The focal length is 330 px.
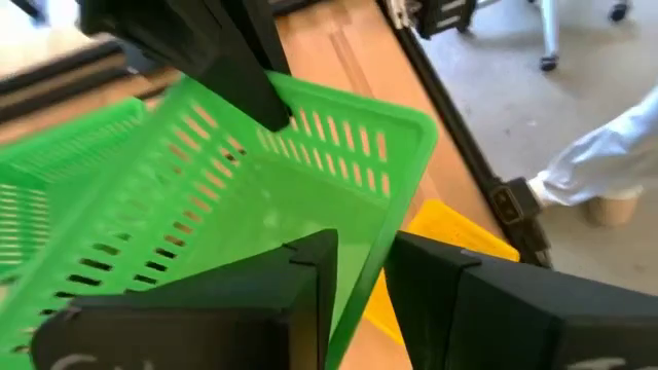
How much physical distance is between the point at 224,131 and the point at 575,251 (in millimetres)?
1361

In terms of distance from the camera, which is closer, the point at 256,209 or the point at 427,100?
the point at 256,209

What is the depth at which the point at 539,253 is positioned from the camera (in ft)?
1.310

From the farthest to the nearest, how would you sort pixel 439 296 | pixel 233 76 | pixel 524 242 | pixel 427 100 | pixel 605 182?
pixel 605 182 → pixel 427 100 → pixel 524 242 → pixel 233 76 → pixel 439 296

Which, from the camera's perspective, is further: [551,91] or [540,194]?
[551,91]

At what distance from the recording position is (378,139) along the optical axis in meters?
0.129

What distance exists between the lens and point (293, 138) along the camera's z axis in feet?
0.530

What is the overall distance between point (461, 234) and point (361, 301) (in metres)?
0.334

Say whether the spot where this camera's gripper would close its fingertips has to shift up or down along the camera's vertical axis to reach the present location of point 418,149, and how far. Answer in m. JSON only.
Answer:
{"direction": "up", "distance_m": 0.031}

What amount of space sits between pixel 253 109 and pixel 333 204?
6.4cm

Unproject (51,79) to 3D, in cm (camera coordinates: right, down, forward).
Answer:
(-48.4, -18.9, 56.9)

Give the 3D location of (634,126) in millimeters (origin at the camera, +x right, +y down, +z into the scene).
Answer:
(810, -165, 880)

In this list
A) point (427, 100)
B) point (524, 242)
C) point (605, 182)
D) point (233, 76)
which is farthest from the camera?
point (605, 182)

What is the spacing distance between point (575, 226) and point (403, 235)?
1.386m

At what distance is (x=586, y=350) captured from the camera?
0.036 m

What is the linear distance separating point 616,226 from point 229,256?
1457 millimetres

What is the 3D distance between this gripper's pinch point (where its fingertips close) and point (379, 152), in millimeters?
43

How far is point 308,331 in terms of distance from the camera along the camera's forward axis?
0.052m

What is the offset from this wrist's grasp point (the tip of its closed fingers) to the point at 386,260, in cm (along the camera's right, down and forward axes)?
(0.6, 0.3, -0.8)

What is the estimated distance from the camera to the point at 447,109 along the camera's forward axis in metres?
0.486

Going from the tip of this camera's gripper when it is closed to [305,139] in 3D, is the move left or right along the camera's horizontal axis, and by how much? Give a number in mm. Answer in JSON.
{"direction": "left", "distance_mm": 22}

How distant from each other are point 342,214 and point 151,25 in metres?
0.117

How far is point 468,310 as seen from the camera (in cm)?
5.9

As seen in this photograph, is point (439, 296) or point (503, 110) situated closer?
point (439, 296)

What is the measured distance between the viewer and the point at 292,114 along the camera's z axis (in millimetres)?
146

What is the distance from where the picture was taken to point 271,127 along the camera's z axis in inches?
5.83

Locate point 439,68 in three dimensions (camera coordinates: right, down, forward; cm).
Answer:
(48.6, -54.3, 149.5)
